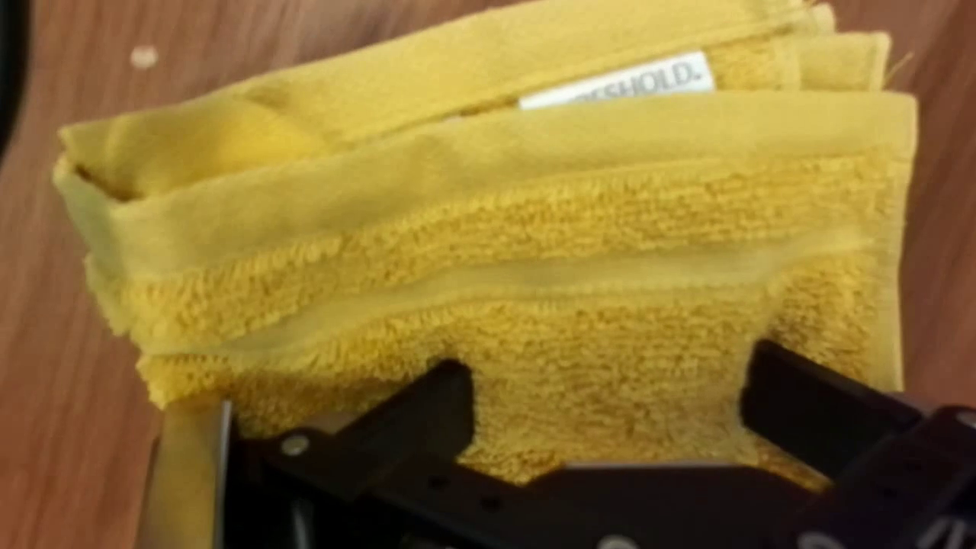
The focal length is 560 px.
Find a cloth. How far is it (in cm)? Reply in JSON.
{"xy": [351, 223], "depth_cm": 13.2}
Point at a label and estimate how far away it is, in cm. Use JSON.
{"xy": [675, 75], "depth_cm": 12.9}
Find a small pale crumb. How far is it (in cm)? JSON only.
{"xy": [143, 56], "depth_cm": 13.4}
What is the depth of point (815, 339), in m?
0.14
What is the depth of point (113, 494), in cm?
15.9
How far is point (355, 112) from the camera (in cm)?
12.8
